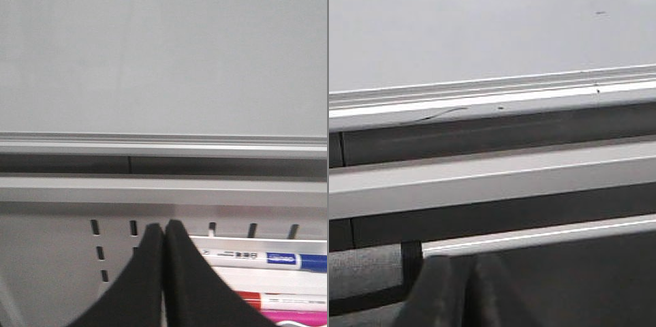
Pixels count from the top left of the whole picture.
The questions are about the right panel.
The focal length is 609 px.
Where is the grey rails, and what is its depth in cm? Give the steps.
Pixel: (437, 180)
Edge pixels: (458, 158), (463, 203)
Apparent size = √((463 - 458)² + (203 - 158)²) = 45 px
Real size ≈ 2.3 cm
Depth = focal length × real size / apparent size = 609 × 2.3 / 45 = 31.1 cm
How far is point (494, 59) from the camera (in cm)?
26.9
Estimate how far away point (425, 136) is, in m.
0.286
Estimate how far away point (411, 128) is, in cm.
27.9
